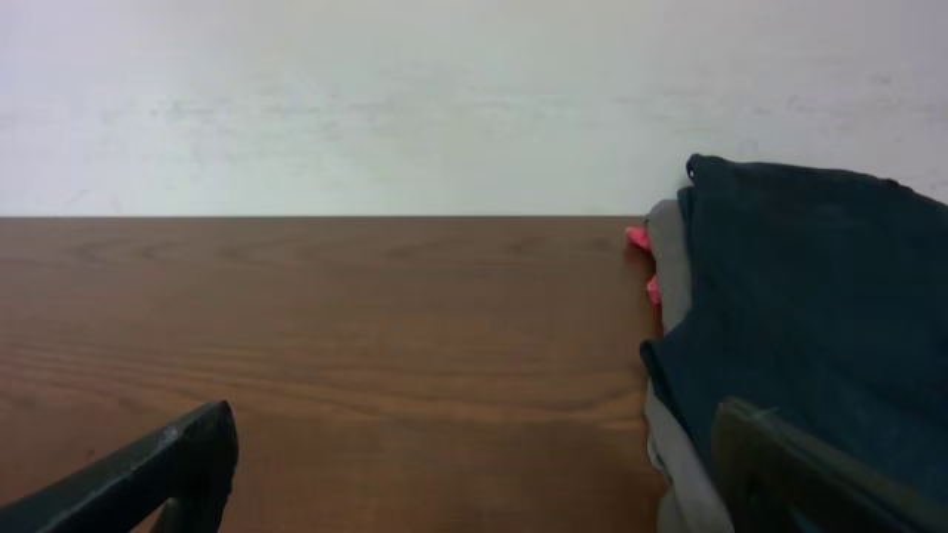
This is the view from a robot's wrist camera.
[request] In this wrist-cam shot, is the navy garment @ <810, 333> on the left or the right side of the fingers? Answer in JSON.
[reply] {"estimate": "right"}
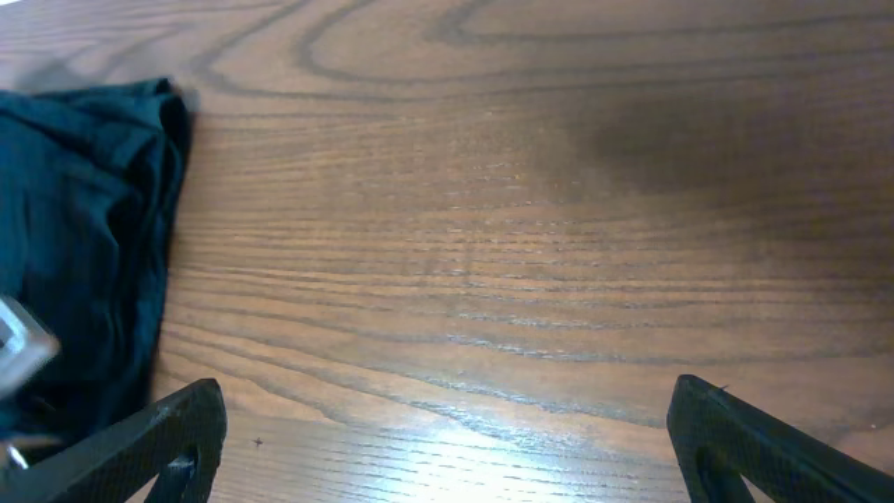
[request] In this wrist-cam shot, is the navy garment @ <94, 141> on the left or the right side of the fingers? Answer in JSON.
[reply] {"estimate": "left"}
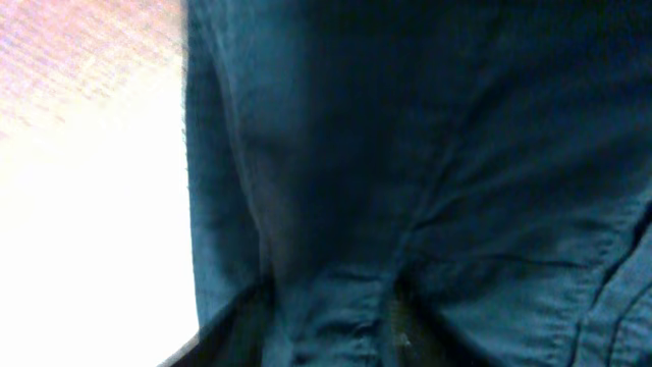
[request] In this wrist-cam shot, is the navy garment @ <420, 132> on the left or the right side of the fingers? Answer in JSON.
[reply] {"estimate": "right"}
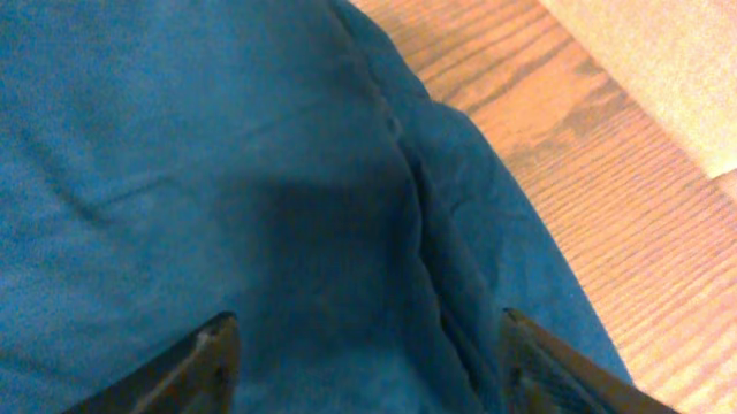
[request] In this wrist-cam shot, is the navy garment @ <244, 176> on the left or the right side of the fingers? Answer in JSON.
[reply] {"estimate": "left"}
